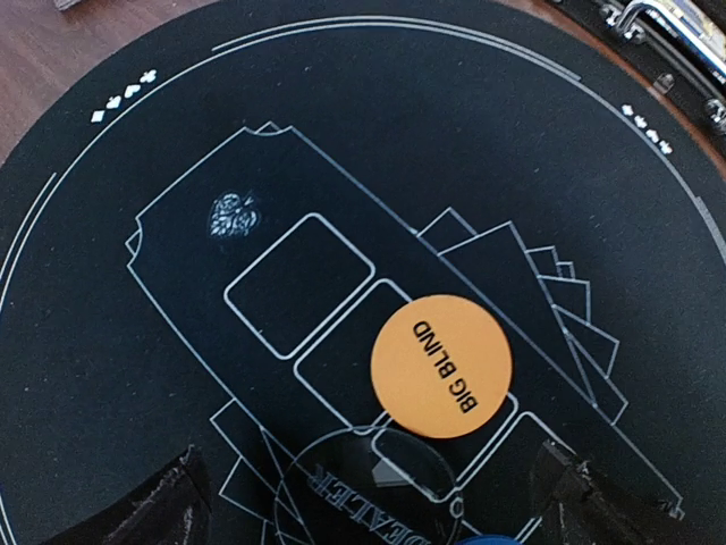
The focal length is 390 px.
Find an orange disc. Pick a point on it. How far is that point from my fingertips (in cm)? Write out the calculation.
Where the fingertips would meet: pixel (375, 476), depth ~ 9.2 cm
Orange disc: pixel (442, 354), depth ~ 12.5 cm
Ahead = object depth - fingertip depth = 12.5 - 9.2 = 3.3 cm
Right of the fingertips ~ 2.3 cm
Down from the fingertips ~ -2.6 cm
Distance = sqrt(ahead**2 + right**2 + down**2) = sqrt(3.3**2 + 2.3**2 + (-2.6)**2) = 4.8 cm
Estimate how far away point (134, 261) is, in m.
0.128
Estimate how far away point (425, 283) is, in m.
0.136
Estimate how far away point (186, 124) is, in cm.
14.8
